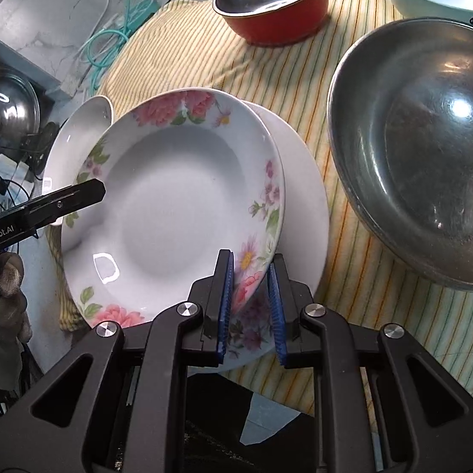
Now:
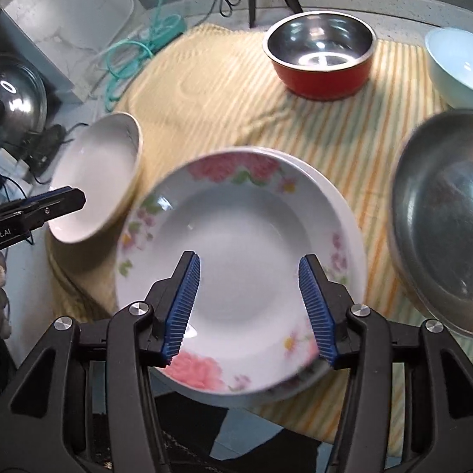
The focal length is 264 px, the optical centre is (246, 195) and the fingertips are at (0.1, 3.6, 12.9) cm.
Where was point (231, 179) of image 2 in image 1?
[172, 120]
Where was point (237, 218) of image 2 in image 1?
[181, 160]
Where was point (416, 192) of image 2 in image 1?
[371, 114]
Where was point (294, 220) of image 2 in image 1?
[231, 154]
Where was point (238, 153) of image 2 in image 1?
[179, 93]
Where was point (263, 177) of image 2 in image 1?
[200, 113]
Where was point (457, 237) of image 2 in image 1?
[438, 166]
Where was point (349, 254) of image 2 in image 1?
[283, 184]
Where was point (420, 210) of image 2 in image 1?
[381, 134]
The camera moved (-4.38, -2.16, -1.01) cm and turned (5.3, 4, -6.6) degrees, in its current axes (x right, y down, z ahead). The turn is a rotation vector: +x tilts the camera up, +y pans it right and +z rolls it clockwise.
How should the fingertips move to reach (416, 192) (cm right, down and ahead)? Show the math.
Same point in image 1: (371, 114)
Lens distortion: too large to triangulate
Depth ≈ 13.5 cm
Right of the camera ≈ 10.3 cm
Down from the camera ≈ -0.1 cm
Offset = (right, down, depth) - fingertips = (10.3, -0.1, 13.5) - (0.1, 3.6, 12.9) = (10.2, -3.7, 0.6) cm
If I closed now, would that point be between the fingertips? no
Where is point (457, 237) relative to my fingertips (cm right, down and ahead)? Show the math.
Same point in image 1: (438, 166)
Lens distortion: too large to triangulate
Depth ≈ 12.6 cm
Right of the camera ≈ 13.5 cm
Down from the camera ≈ 2.7 cm
Offset = (right, down, depth) - fingertips = (13.5, 2.7, 12.6) - (0.1, 3.6, 12.9) = (13.4, -0.9, -0.3) cm
If I closed now, would that point be between the fingertips? no
